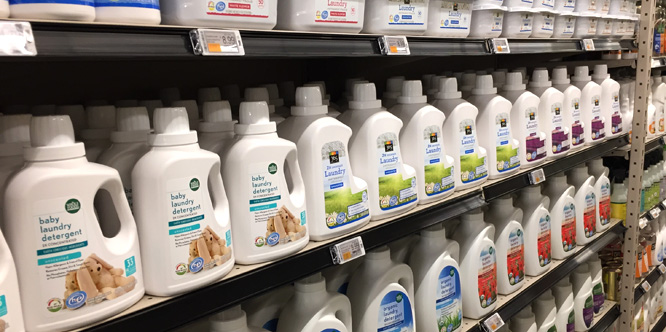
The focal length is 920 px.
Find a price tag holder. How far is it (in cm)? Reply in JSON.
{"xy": [217, 42], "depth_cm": 136.3}
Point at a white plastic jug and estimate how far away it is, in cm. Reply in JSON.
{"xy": [264, 190], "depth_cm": 150.2}
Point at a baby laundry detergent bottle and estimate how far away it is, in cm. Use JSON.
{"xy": [180, 209], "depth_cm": 136.8}
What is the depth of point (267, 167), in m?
1.500
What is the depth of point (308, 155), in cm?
162.6
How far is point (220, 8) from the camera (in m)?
1.395
